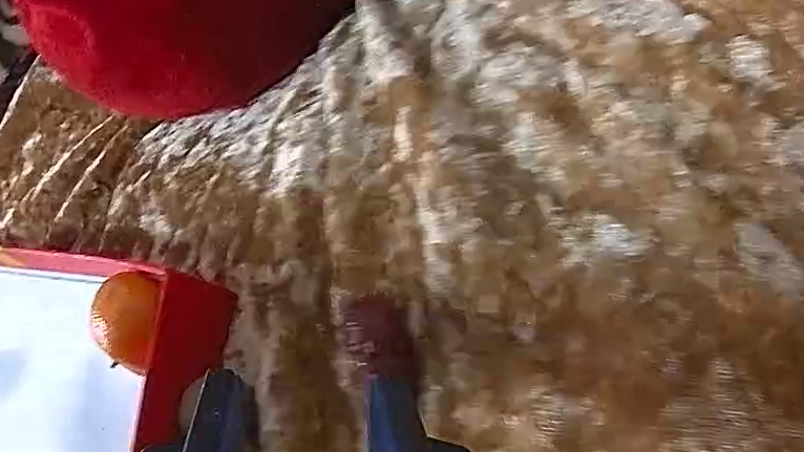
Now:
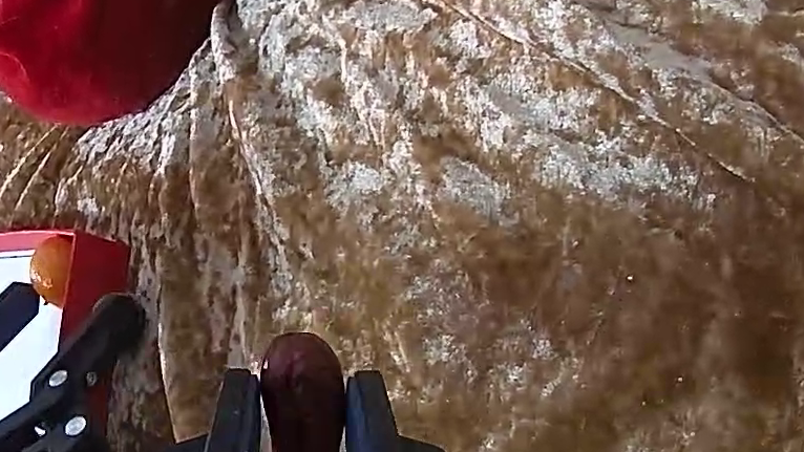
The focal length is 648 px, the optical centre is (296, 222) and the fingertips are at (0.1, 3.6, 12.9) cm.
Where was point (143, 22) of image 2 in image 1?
out of view
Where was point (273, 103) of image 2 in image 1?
[465, 116]
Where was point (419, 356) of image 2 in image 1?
out of view
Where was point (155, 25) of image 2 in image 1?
out of view
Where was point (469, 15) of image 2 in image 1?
[767, 31]
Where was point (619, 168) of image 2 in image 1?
out of view
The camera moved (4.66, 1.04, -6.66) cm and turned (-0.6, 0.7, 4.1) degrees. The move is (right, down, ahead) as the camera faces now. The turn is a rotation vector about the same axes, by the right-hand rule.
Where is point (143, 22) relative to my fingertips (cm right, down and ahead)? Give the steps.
In image 1: out of view, so can't triangulate
Depth by eye ≈ 25.0 cm
Right of the camera ≈ -6.3 cm
Down from the camera ≈ -8.2 cm
From the fingertips = (right, down, depth) − fingertips = (-6.3, -8.2, 25.0) − (0.1, 3.6, 12.9) = (-6.4, -11.8, 12.1) cm
Between the fingers? no
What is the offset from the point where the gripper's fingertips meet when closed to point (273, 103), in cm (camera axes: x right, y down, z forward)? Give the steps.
In image 1: (465, 116)
Lens distortion: small
With the camera's turn undone = (465, 116) rotated by (0.6, -0.7, -4.1) degrees = (449, 98)
Parallax in x = 449 − 273 = 176 px
Pixels from centre = 449 − 296 = 153 px
Depth = (focal length × move right − pixels from centre × move ahead) ÷ parallax = (648 × 4.66 − 153 × (-6.66)) ÷ 176 = (3019.68 − (-1018.98)) ÷ 176 = 4038.66 ÷ 176 = 22.9 cm
Right of the camera = (x − centre x) × depth ÷ focal length = (273 − 296) × 22.9 ÷ 648 = -0.8 cm
Down from the camera = (y − centre y) × depth ÷ focal length = (103 − 222) × 22.9 ÷ 648 = -4.2 cm
From the fingertips = (right, down, depth) − fingertips = (-0.8, -4.2, 22.9) − (0.1, 3.6, 12.9) = (-0.9, -7.8, 10.0) cm
Between the fingers? no
